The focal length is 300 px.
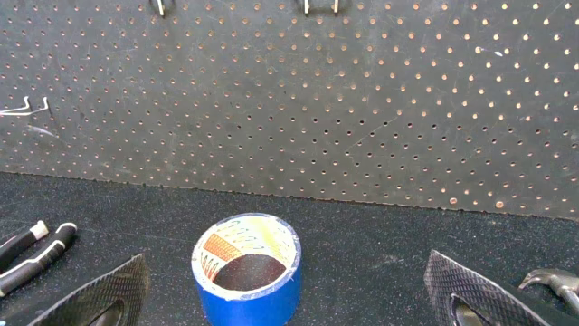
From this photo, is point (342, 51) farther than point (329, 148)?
No

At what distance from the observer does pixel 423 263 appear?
289 millimetres

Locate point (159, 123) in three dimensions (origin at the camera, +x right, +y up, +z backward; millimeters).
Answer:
(-159, 53, -368)

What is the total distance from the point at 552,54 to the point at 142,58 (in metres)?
0.413

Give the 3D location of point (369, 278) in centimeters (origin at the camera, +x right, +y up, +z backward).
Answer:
(7.6, -10.4, -27.4)

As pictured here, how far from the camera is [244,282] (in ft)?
0.903

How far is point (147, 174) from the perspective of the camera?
40.4cm

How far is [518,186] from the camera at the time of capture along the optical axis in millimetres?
328

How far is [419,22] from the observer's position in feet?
0.905

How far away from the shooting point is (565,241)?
31.0cm

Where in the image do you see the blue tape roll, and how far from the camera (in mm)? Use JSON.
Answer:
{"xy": [246, 270], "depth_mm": 285}

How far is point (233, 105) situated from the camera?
342 mm

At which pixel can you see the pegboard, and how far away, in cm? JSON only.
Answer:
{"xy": [289, 108], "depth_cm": 33.2}

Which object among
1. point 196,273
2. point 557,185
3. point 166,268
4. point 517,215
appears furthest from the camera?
point 517,215

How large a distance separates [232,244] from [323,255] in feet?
0.301

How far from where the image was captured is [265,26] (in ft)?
0.985

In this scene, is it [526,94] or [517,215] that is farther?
[517,215]

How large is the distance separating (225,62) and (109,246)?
0.232m

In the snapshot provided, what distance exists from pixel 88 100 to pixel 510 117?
484 millimetres
